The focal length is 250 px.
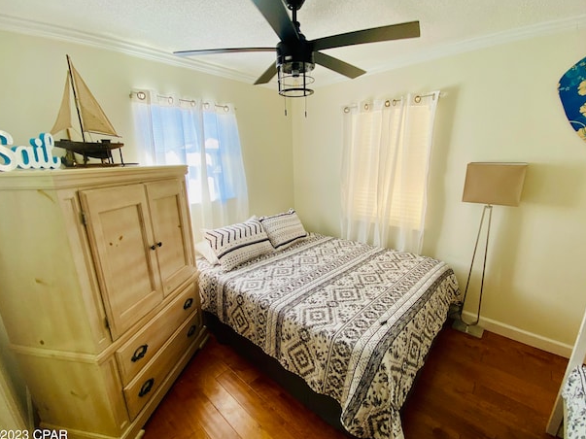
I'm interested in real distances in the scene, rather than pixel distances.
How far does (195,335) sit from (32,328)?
3.26ft

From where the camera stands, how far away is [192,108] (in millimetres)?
2286

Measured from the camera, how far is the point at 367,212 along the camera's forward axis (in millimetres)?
2753

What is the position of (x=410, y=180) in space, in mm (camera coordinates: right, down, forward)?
(1123, -373, 2383)

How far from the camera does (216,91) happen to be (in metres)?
2.48

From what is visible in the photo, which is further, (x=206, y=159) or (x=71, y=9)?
(x=206, y=159)

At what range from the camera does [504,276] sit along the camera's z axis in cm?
207

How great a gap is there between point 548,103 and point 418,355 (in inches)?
76.2

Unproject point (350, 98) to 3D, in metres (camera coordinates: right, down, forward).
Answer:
(0.61, -1.28, 2.69)

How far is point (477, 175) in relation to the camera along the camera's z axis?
1.83m

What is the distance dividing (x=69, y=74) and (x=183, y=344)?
1763 millimetres

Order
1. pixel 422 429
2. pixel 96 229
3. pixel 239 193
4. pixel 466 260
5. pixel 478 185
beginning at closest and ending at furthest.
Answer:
1. pixel 96 229
2. pixel 422 429
3. pixel 478 185
4. pixel 466 260
5. pixel 239 193

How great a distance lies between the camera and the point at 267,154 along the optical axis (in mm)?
3039

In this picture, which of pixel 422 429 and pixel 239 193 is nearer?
pixel 422 429

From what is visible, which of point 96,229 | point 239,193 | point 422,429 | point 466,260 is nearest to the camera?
point 96,229

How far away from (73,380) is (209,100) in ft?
7.34

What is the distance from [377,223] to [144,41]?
2.49m

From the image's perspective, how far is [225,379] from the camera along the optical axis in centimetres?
180

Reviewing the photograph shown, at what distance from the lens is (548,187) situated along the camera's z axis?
1.79 metres

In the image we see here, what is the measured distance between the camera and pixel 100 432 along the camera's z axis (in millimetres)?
1332

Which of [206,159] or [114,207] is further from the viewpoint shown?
[206,159]

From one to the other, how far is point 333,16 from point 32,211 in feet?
6.06

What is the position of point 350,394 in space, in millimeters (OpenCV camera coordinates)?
(283, 860, 1220)
